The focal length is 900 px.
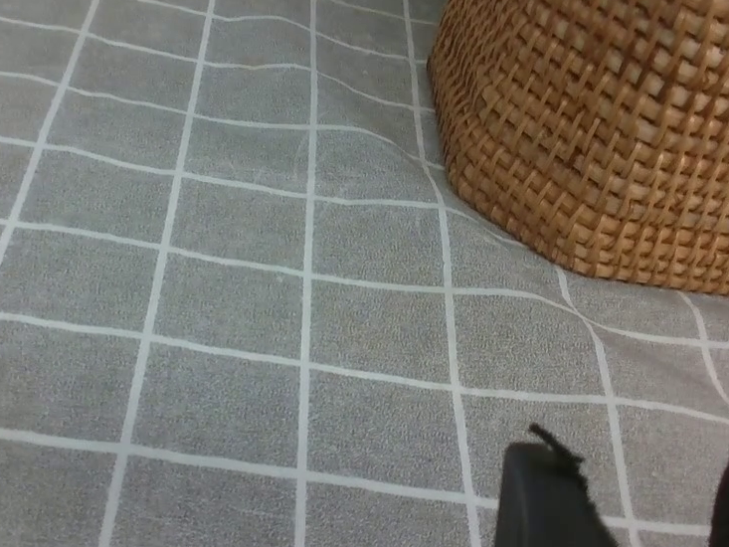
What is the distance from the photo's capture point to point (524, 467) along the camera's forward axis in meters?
0.105

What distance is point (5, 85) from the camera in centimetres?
32.2

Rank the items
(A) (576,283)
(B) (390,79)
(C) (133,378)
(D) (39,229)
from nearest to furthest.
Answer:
(C) (133,378), (D) (39,229), (A) (576,283), (B) (390,79)

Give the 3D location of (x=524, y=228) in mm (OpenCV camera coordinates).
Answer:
(59, -17, 337)

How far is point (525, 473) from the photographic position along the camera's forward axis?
10.4 cm

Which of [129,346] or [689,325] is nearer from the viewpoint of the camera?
[129,346]

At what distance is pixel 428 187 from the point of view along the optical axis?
0.343m

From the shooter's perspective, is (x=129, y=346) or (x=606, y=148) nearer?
(x=129, y=346)

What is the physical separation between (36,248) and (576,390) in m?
0.174

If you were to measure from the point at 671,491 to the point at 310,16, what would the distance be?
0.855ft

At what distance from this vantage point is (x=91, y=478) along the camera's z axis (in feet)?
0.731

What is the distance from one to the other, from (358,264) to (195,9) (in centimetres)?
16.3

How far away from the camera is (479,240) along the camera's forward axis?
1.077 ft

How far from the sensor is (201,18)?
0.393m

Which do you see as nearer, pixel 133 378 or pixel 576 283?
pixel 133 378

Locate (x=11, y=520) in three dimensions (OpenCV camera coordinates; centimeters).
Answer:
(-8.4, 5.9, 20.9)

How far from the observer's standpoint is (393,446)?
0.842 ft

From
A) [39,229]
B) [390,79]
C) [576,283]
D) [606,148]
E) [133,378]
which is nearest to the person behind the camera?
[133,378]

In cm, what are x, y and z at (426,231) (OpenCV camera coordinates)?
(2.2, -1.5, 32.3)

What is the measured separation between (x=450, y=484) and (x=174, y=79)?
0.197m

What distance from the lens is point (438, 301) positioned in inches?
11.88

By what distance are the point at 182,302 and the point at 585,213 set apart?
0.472 ft

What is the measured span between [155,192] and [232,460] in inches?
4.25
